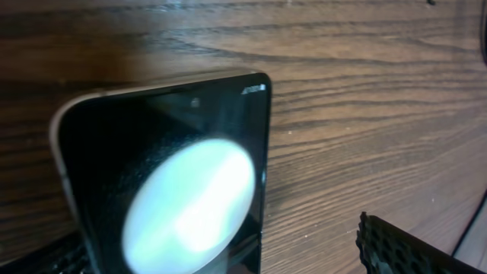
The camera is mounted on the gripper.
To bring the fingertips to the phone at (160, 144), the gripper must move 0.03 meters to the left, 0.03 meters up and 0.00 meters forward.
